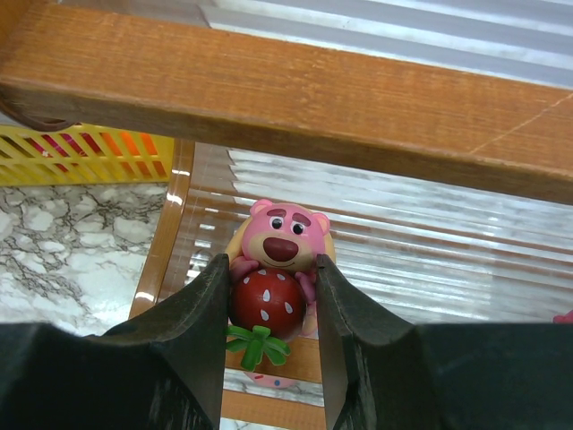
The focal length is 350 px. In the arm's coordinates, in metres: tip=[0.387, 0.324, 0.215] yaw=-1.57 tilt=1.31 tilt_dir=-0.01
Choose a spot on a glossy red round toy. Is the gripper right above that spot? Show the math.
Glossy red round toy: at (267, 299)
Going straight down, the gripper lands at: (274, 263)
Error right in the picture ≈ -0.002 m
Error up in the picture ≈ -0.018 m
Picture right, in the arm's axes = (cos(yaw), sin(yaw)) = (cos(-1.57), sin(-1.57)) = (0.001, -1.000)
Picture up, in the arm's axes = (-sin(yaw), cos(yaw)) = (1.000, 0.001)
Move = error right × picture right + error up × picture up = -0.002 × (0.001, -1.000) + (-0.018) × (1.000, 0.001) = (-0.018, 0.002) m
Goal = tip + move = (0.387, 0.324) + (-0.018, 0.002) = (0.369, 0.326) m
Distance to move = √((-0.018)² + 0.002²) = 0.018 m
Lined up (within 0.02 m)? 0.018 < 0.02, so yes
